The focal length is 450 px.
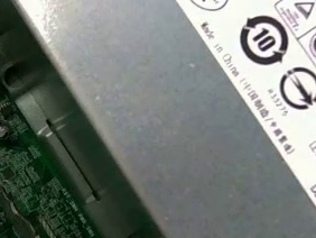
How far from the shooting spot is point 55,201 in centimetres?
19.3

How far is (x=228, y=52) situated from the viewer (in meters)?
0.064

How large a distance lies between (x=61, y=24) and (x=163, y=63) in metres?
0.015

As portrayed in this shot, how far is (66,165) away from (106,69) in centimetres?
14.4

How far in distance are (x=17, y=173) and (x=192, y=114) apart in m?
0.147

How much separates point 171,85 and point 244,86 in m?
0.010

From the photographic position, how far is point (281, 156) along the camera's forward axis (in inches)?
2.51

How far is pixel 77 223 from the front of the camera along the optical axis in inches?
7.63

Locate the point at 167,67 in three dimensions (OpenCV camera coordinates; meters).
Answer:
(0.001, -0.007, 0.062)

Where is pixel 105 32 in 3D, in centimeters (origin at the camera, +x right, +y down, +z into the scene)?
(-0.7, -1.2, 6.0)

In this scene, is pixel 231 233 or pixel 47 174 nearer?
pixel 231 233

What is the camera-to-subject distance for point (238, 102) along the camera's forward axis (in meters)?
0.063

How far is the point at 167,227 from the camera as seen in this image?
6.0 cm

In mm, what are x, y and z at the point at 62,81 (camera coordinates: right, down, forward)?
(-13, -5, 60)

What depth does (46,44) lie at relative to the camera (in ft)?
0.193

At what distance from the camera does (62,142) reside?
0.654 feet

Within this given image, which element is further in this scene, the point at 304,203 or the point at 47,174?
the point at 47,174

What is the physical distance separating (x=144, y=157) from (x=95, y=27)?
0.019 m

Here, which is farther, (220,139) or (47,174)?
(47,174)

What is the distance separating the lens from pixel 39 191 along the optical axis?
0.192 meters
